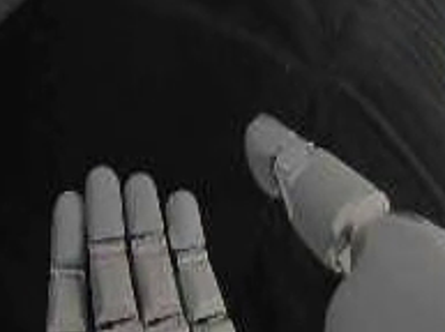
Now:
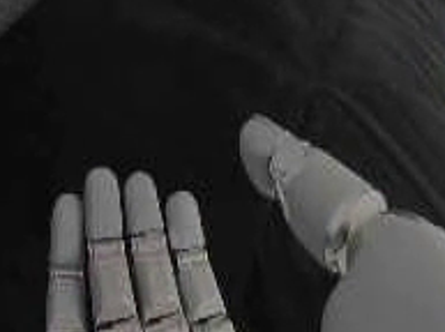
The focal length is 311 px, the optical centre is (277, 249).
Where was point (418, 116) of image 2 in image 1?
[423, 111]
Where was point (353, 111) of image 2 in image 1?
[359, 104]
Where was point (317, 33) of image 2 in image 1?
[323, 25]
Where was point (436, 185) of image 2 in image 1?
[440, 181]
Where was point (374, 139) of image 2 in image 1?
[379, 133]
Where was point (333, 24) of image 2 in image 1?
[339, 16]
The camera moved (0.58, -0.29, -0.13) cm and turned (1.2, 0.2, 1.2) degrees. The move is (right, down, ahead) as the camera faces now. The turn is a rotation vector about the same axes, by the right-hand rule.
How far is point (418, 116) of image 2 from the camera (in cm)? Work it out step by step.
Match in image 1: (423, 111)
Lens distortion: too large to triangulate
Depth ~ 130.7 cm
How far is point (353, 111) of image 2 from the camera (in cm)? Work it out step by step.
Match in image 1: (359, 104)
Lens distortion: too large to triangulate
Depth ~ 103.3 cm
